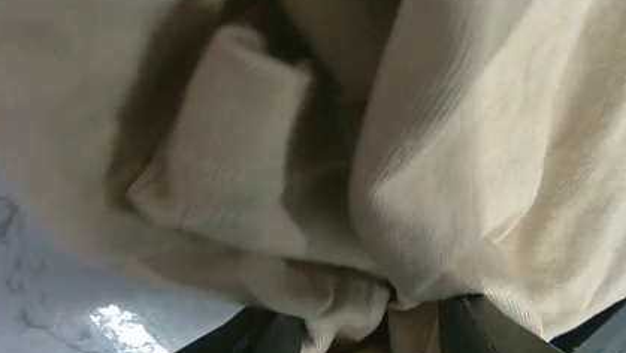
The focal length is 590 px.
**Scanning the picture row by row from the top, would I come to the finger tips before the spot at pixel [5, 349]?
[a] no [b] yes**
[b] yes

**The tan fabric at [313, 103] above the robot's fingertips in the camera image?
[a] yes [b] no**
[a] yes

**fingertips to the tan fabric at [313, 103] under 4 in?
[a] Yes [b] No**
[a] Yes

